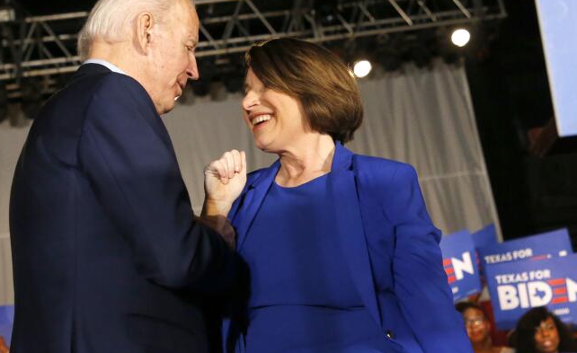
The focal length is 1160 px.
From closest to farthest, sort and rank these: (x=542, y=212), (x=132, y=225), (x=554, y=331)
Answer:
1. (x=132, y=225)
2. (x=554, y=331)
3. (x=542, y=212)

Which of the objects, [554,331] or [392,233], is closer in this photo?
[392,233]

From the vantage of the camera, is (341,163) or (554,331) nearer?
(341,163)

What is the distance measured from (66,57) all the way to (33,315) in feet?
23.5

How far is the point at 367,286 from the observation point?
2069 millimetres

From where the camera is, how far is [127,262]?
73.9 inches

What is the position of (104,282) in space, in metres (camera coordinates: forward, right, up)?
(1.85, -0.29, -0.17)

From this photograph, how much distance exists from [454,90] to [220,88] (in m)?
2.01

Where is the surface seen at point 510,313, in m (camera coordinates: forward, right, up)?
(7.02, 1.34, -0.82)

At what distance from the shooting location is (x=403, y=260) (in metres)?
2.10

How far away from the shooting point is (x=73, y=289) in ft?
6.06

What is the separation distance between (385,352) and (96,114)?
25.4 inches

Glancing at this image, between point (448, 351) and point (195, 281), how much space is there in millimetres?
475

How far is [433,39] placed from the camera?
31.5 ft

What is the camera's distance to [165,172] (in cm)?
190

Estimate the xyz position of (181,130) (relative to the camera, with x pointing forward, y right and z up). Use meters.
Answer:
(9.61, -0.88, 0.38)

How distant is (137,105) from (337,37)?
7.10 meters

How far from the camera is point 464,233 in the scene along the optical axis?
7.36 m

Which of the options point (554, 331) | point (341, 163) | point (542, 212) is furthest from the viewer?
point (542, 212)

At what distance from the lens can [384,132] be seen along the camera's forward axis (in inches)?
387

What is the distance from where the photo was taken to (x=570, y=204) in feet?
34.6

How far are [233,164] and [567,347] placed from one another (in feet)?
16.7
